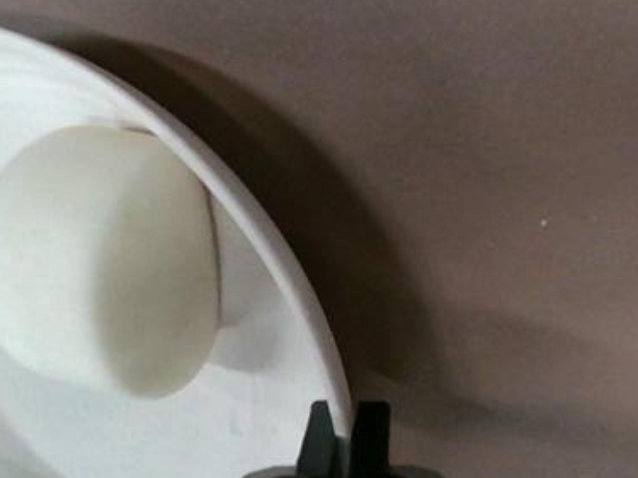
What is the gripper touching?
The rim of the dish

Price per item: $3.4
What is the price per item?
$3.4

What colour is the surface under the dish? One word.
Brown

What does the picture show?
A gripper is at the rim of a round dish with a smooth, pale, rounded object in it, on a plain surface.

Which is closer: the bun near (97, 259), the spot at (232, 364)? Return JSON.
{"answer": "bun near (97, 259)"}

